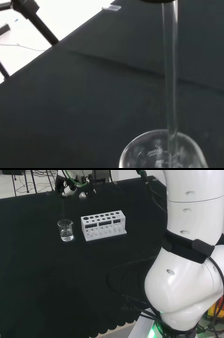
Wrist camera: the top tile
distance camera to point 10,26: 2.43m.
distance camera to point 18,105: 0.47m.
distance camera to point 146,121: 0.39m.
distance camera to point 44,75: 0.52m.
distance camera to point 70,19: 2.34m.
distance camera to point 0,35: 2.32m.
camera-to-point 57,34 distance: 2.18m.
straight-line distance point 10,26 to point 57,34: 0.50m.
